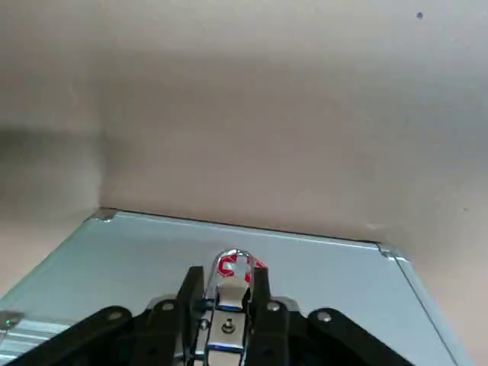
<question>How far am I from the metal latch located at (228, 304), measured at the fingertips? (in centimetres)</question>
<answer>1.4 cm</answer>
